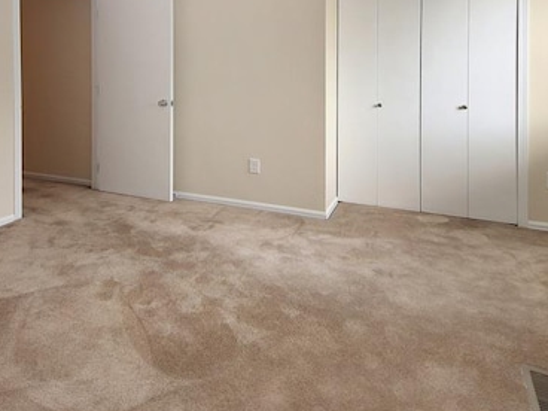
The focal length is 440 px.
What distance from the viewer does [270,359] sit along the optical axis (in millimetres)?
1798

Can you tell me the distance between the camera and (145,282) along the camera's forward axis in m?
2.46

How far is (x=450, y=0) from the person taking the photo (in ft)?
11.3

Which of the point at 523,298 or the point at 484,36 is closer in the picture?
the point at 523,298

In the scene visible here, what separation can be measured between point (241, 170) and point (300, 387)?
2.57m

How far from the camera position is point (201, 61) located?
394 cm

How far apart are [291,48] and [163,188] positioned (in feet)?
5.84

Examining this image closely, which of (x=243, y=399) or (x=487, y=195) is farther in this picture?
(x=487, y=195)

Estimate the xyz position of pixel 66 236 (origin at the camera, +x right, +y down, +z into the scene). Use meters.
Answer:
(-1.53, 0.22, 3.18)

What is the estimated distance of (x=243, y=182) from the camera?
400cm

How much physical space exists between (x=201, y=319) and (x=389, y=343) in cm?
83

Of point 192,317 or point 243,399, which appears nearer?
point 243,399

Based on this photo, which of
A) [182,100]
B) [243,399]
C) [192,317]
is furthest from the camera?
[182,100]

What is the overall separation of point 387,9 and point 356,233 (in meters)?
1.92

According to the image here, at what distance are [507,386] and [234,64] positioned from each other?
10.1 ft

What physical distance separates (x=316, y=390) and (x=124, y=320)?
0.95 meters

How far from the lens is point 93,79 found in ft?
14.2

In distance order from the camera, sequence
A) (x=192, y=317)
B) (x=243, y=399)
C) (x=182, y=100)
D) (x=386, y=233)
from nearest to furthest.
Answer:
(x=243, y=399) → (x=192, y=317) → (x=386, y=233) → (x=182, y=100)

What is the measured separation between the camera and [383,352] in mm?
1865

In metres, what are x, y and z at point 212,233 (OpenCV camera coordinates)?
(-0.47, 0.20, 3.30)

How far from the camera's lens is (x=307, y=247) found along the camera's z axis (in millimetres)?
3048

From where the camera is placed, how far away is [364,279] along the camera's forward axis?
2.56 m

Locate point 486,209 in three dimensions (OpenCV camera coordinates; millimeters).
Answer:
(1721, 14, 3693)
